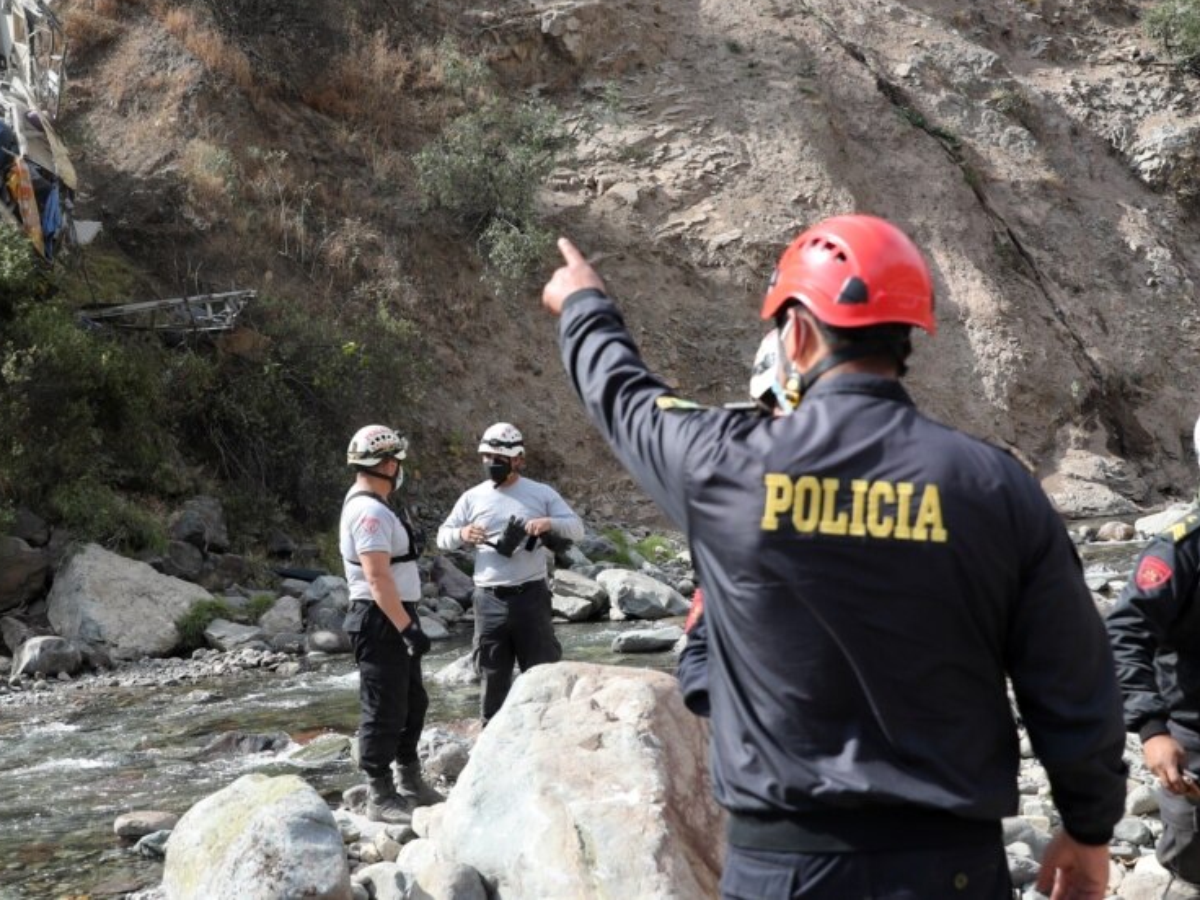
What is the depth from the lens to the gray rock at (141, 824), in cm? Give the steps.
Edge pixels: (113, 833), (174, 813)
Actual span parallel to the image plane ≈ 29.5 cm
Span in the image = √((174 − 113)² + (833 − 813)²) = 64 px
Focal length ≈ 1600 px
Depth = focal length × actual span ÷ span in the image = 1600 × 29.5 ÷ 64 = 737.5 cm
